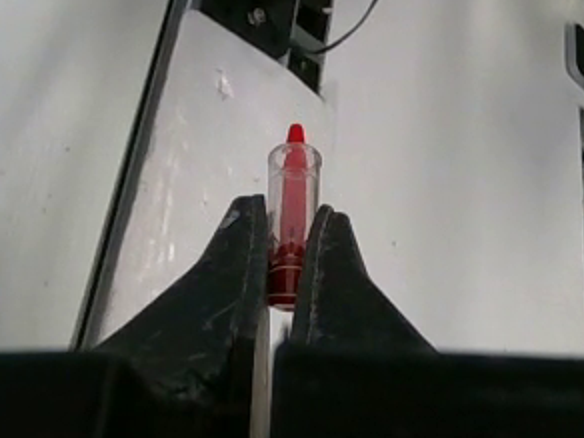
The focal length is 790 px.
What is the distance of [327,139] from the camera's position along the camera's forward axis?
570 mm

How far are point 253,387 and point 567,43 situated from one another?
888mm

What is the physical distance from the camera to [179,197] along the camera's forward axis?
0.466m

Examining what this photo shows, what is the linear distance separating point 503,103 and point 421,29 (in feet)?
0.416

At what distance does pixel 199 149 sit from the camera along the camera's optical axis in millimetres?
483

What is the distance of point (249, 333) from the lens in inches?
3.50

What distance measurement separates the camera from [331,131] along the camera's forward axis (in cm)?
57.7

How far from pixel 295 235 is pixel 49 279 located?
0.974 feet

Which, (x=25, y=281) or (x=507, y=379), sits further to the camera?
(x=25, y=281)

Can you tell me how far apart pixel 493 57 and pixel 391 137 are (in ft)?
0.678

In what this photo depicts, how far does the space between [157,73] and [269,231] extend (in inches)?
14.95

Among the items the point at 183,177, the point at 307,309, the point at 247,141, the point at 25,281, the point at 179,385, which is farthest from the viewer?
the point at 247,141

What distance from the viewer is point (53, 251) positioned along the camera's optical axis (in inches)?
16.08

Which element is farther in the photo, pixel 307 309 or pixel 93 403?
pixel 307 309

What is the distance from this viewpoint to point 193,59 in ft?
1.612

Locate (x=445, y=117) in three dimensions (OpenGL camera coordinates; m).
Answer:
(0.135, 0.090, -0.682)

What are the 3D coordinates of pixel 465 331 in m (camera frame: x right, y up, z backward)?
(0.139, -0.089, -0.636)

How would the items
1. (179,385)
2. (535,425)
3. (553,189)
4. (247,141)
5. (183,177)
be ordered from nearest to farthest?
1. (535,425)
2. (179,385)
3. (183,177)
4. (247,141)
5. (553,189)

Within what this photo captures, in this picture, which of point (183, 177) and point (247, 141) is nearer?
point (183, 177)

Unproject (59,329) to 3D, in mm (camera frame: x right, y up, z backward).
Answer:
(-115, -54, -402)

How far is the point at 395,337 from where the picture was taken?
0.282ft

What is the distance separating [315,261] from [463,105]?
0.624m

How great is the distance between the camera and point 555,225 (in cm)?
77.2
